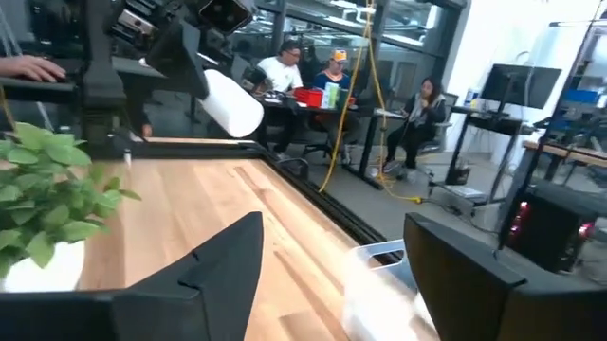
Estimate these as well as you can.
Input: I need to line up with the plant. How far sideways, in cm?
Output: Left: 20.5 centimetres
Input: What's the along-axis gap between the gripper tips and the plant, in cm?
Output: 11.2 centimetres
